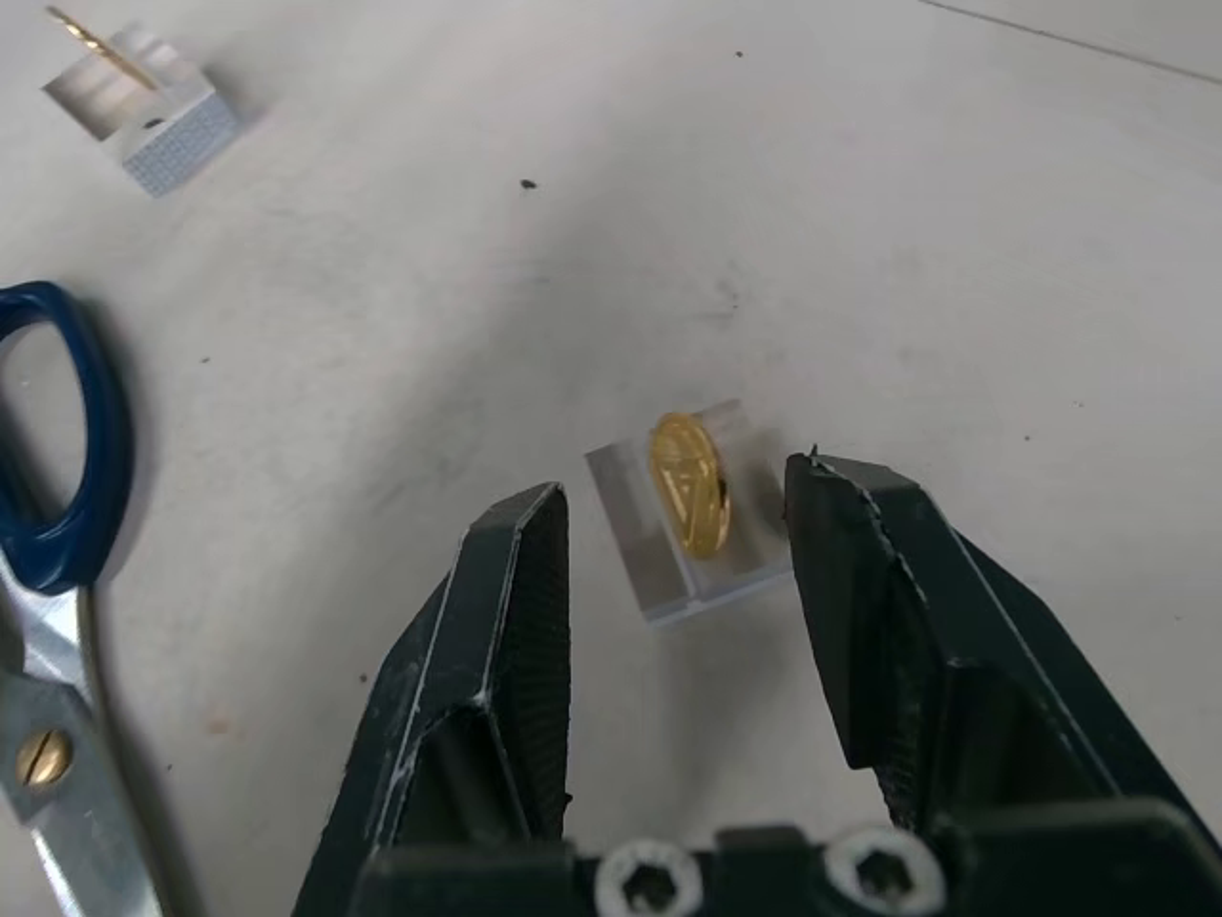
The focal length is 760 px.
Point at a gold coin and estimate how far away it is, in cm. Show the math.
Location: (684, 467)
Opposite edges: (664, 417), (719, 549)
Size in the image = sqrt((719 - 664)^2 + (549 - 417)^2) = 143 px
Real size ≈ 2.5 cm
Distance from the camera = focal length * real size / size in the image = 760 * 2.5 / 143 = 13.3 cm
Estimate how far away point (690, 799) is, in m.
0.117
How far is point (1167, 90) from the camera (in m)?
0.176
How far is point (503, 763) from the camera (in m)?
0.065
